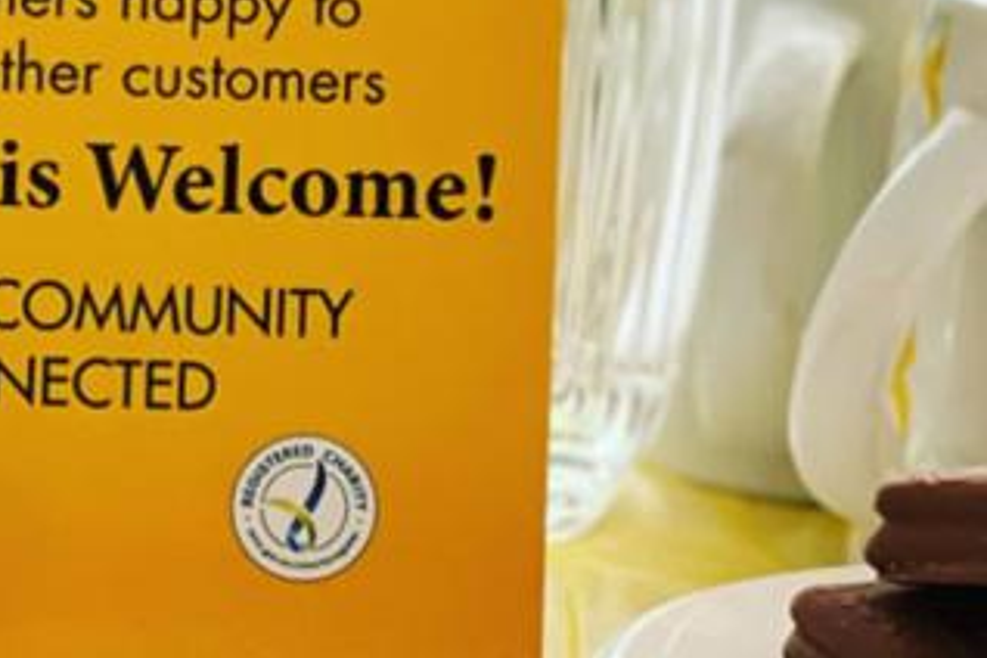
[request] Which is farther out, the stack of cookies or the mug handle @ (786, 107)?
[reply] the mug handle
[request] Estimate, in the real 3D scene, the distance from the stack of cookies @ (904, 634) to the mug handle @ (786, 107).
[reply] 15.8 cm
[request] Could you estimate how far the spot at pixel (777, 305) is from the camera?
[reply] 81.2 cm
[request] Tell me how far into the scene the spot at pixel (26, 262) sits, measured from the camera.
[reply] 71.1 cm
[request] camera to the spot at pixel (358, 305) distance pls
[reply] 71.1 cm
